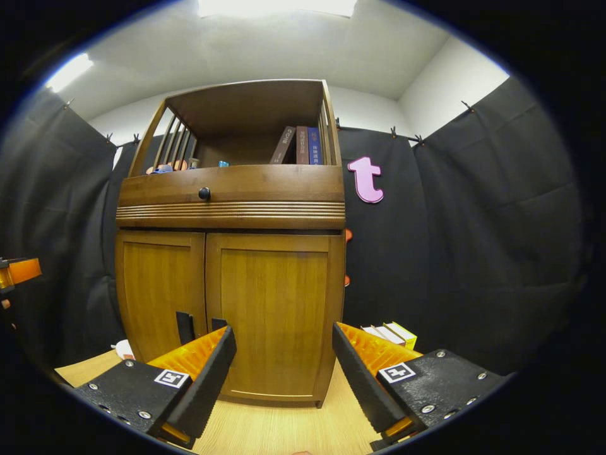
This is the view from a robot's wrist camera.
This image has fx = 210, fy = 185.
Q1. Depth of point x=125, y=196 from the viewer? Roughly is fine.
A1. Roughly 0.35 metres

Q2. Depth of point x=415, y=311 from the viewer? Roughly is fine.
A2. Roughly 0.92 metres

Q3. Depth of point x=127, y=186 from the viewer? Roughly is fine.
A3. Roughly 0.36 metres

